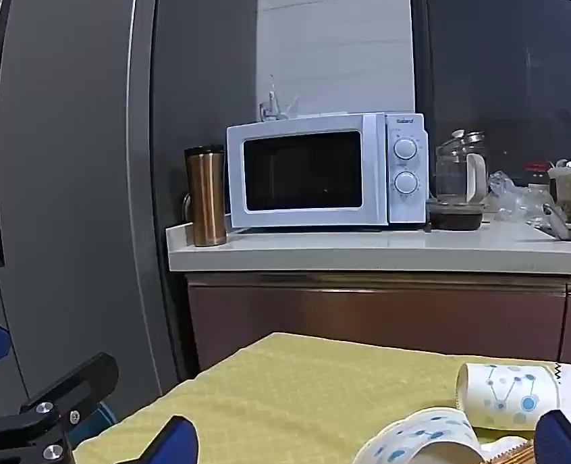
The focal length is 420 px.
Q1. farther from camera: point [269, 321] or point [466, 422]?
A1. point [269, 321]

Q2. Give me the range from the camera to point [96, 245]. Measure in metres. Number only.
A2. 0.761

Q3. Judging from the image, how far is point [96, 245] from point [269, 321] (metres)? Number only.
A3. 0.376

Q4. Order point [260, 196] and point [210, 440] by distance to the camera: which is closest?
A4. point [210, 440]

